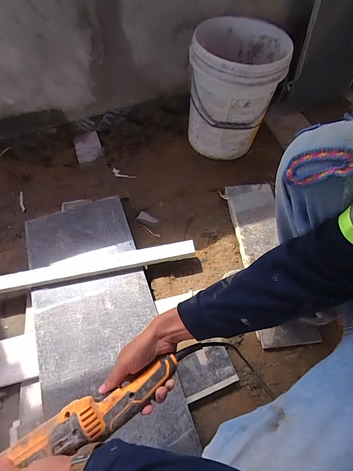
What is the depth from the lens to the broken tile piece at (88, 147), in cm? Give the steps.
Edges: (84, 134), (92, 161)
Real size across the line of sight ~ 11.5 cm
Size in the image = sqrt((92 - 84)**2 + (161 - 134)**2) = 28 px
Focal length ~ 270 px
Distance = focal length * real size / size in the image = 270 * 11.5 / 28 = 110.9 cm
